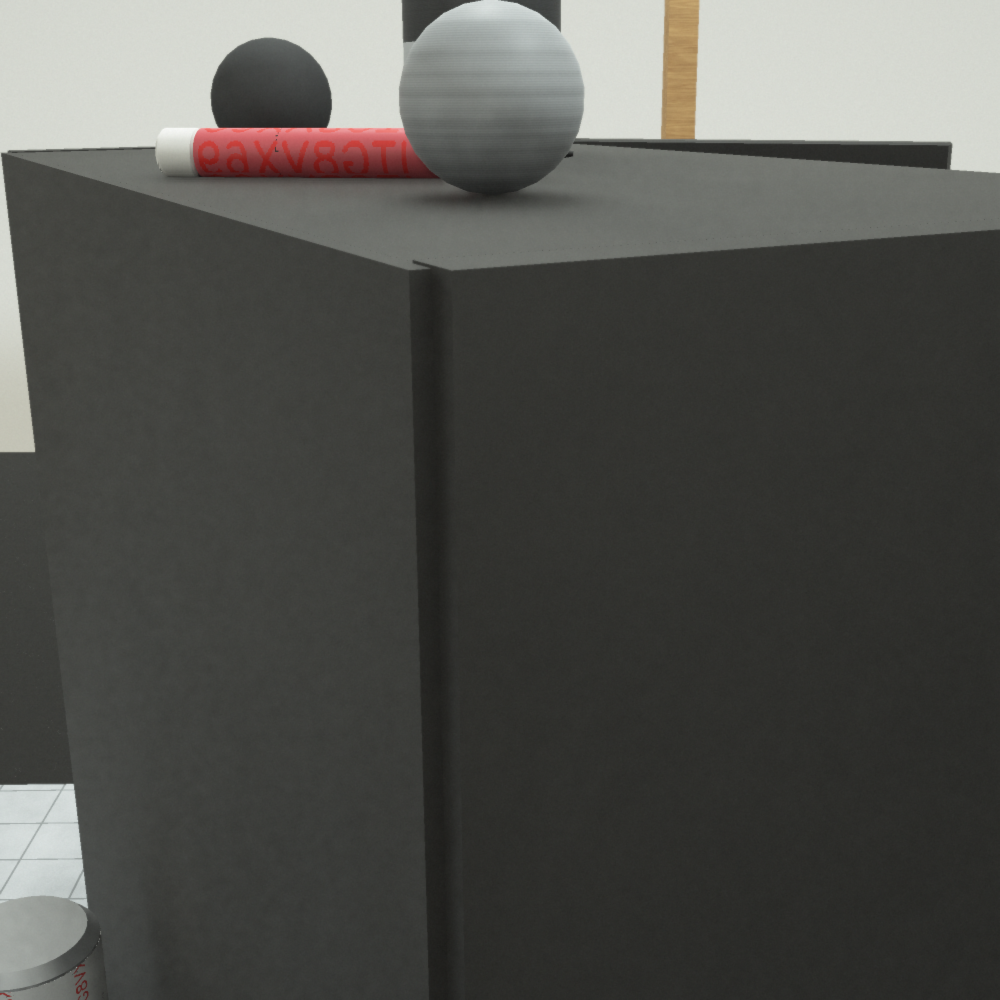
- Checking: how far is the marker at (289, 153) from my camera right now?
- 36.8 cm
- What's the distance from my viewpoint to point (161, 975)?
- 47.2 cm
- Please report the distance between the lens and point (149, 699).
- 41.6 cm
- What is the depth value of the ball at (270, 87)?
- 42.4 cm
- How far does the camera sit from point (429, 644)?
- 20.5 cm
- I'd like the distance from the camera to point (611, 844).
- 22.4 cm
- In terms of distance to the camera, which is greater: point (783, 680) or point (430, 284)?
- Point (783, 680)
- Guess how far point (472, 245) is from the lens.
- 21.5 cm
